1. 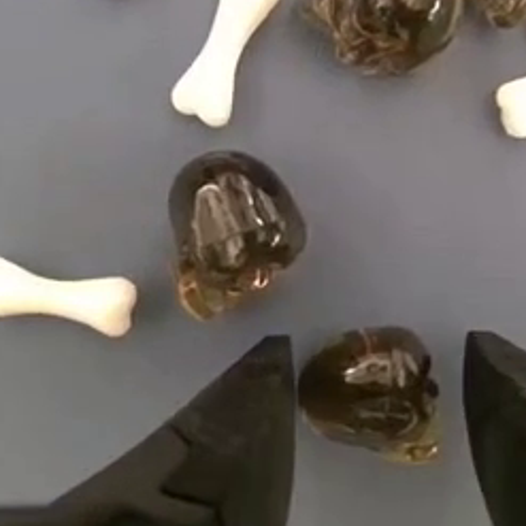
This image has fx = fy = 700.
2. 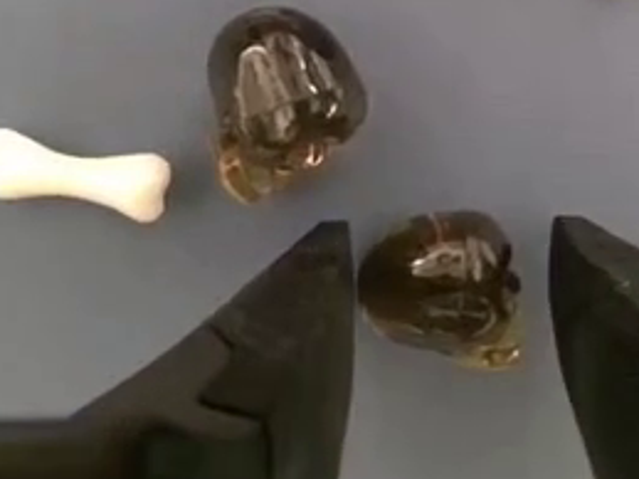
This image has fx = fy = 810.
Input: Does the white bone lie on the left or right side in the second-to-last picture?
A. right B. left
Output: B
